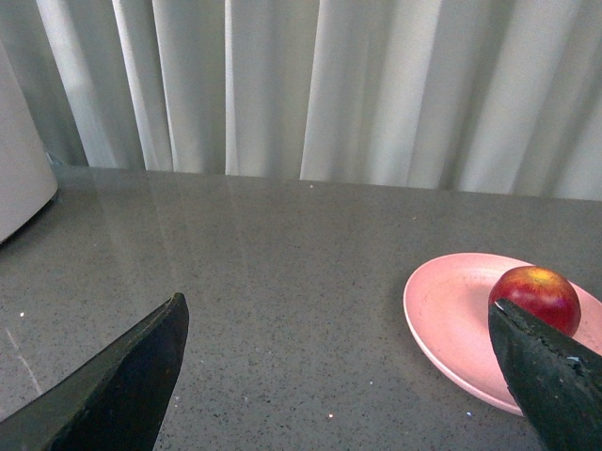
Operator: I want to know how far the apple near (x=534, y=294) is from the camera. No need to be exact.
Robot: 36 cm.
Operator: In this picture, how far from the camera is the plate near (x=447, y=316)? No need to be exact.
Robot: 42 cm.
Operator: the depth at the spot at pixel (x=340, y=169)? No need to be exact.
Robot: 74 cm.
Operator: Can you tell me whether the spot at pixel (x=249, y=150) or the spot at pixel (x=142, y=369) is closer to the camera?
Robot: The spot at pixel (x=142, y=369).
